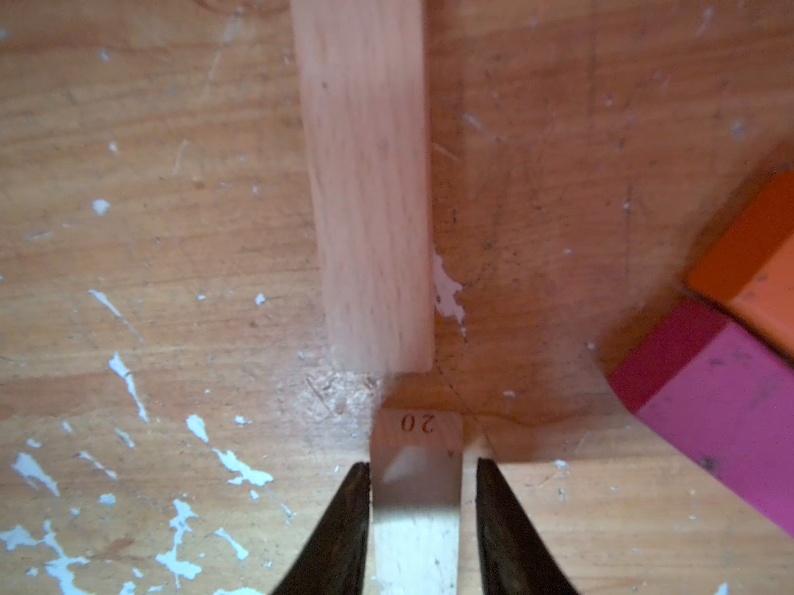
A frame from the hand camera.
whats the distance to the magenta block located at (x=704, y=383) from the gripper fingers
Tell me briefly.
Measured from the fingertips, the magenta block located at (x=704, y=383) is 7.3 centimetres away.

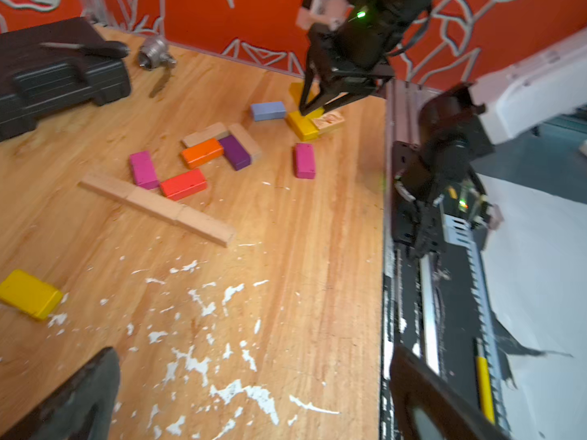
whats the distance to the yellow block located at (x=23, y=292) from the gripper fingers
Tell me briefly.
Measured from the fingertips, the yellow block located at (x=23, y=292) is 32.2 centimetres away.

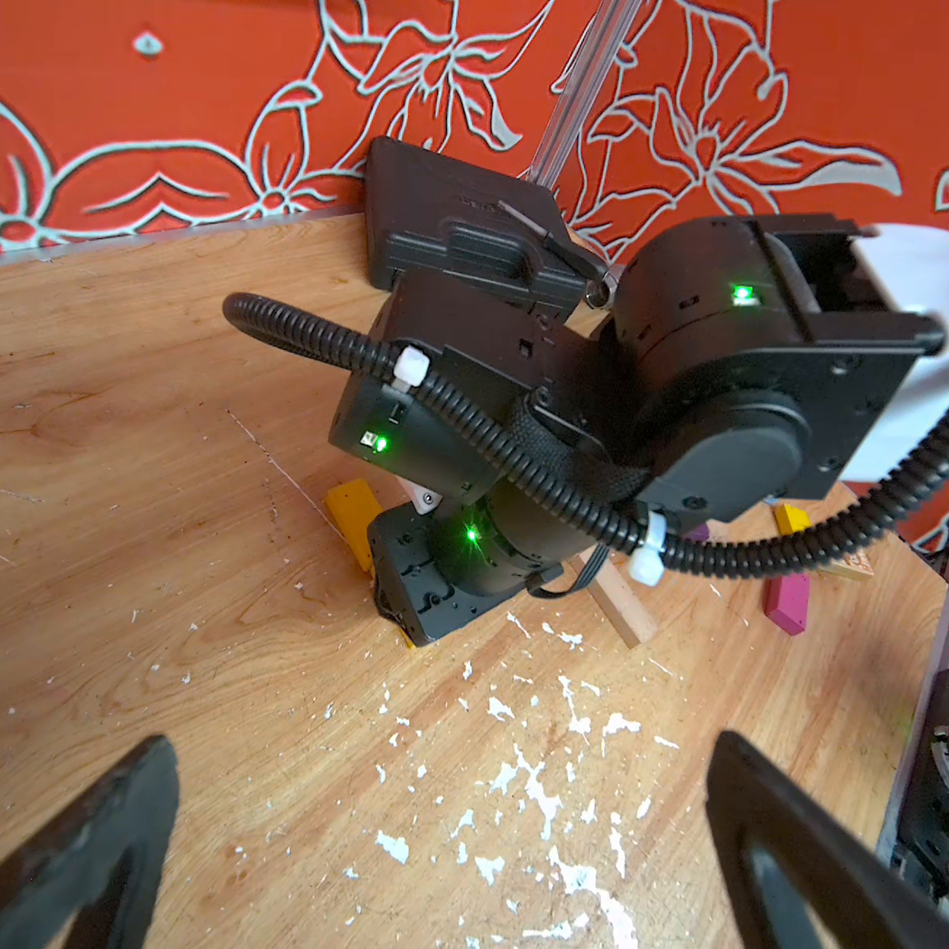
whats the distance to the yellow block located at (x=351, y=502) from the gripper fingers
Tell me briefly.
Measured from the fingertips, the yellow block located at (x=351, y=502) is 29.5 centimetres away.

